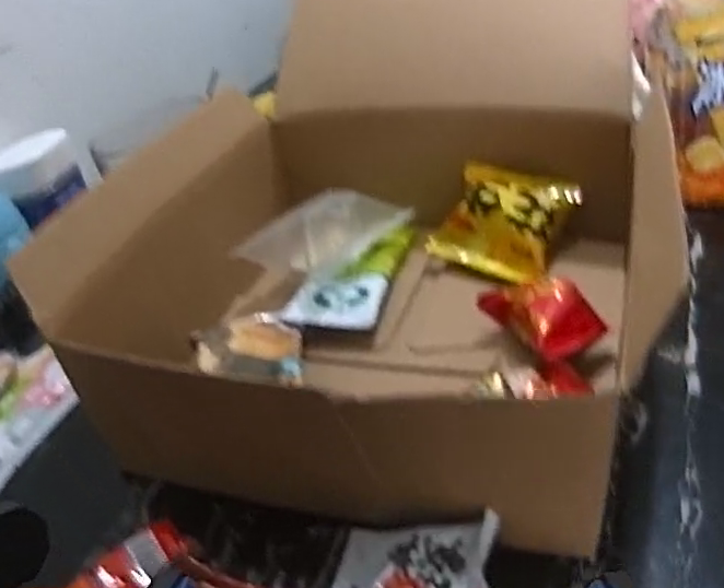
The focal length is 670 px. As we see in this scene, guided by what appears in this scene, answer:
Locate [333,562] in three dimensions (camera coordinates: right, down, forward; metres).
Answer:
(-0.012, 0.107, 0.255)

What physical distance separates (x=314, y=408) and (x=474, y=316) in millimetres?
165

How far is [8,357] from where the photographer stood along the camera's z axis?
1.312 feet

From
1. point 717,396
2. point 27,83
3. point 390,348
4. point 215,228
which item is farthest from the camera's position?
point 27,83

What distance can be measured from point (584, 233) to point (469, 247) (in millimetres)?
78

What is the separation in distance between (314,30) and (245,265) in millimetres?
169

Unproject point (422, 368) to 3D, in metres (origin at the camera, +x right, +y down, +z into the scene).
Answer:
(0.031, 0.038, 0.337)

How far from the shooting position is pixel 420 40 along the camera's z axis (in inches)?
16.16

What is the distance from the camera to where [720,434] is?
27.2cm

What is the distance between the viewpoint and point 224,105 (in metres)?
0.41

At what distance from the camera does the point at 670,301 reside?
0.18m

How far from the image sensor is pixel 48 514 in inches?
11.93

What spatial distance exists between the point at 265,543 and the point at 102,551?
0.268 ft

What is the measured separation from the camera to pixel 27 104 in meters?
0.53

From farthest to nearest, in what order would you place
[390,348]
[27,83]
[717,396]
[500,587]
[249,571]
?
[27,83] > [390,348] > [717,396] > [249,571] > [500,587]

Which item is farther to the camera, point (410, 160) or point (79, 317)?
point (410, 160)

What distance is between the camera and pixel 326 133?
43.6 centimetres

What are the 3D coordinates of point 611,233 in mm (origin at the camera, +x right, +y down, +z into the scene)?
(156, -42, 403)

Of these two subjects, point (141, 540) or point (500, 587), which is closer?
point (500, 587)

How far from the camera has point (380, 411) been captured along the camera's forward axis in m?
0.21

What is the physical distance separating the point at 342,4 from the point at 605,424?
13.85 inches

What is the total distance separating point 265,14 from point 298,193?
1.816 ft

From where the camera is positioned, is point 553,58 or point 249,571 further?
point 553,58
